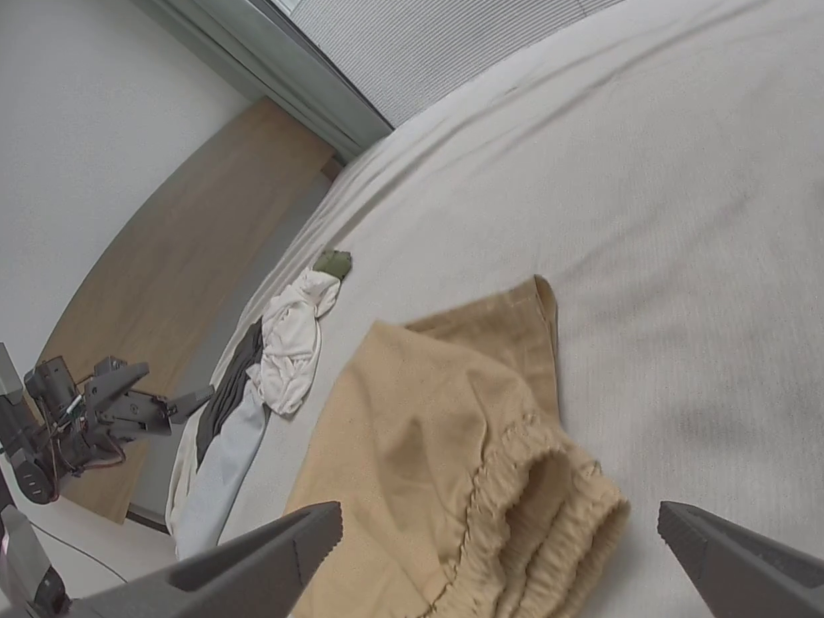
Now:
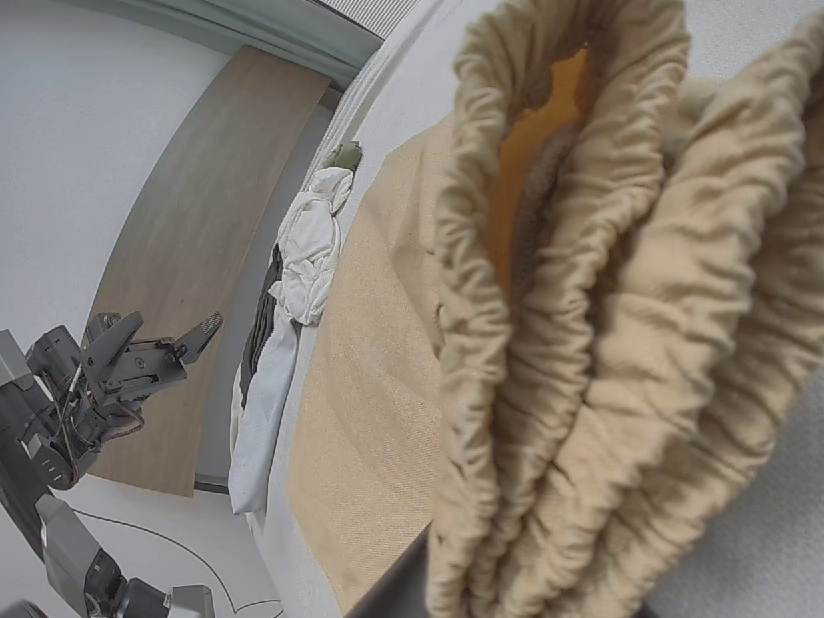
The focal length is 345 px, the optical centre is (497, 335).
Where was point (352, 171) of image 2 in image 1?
[339, 281]
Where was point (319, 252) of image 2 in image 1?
[299, 354]
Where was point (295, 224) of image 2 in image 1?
[282, 319]
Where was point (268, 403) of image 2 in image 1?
[228, 470]
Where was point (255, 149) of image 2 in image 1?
[251, 202]
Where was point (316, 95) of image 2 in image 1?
[319, 162]
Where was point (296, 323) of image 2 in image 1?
[267, 407]
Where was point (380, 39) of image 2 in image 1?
[387, 127]
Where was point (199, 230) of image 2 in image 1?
[182, 268]
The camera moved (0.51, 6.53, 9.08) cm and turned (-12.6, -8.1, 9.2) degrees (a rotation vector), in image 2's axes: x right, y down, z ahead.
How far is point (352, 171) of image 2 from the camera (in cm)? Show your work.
Match in image 1: (339, 281)
Lens distortion: too large to triangulate
Estimated depth ≈ 44.4 cm
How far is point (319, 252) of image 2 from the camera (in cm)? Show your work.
Match in image 1: (299, 354)
Lens distortion: too large to triangulate
Estimated depth ≈ 38.3 cm
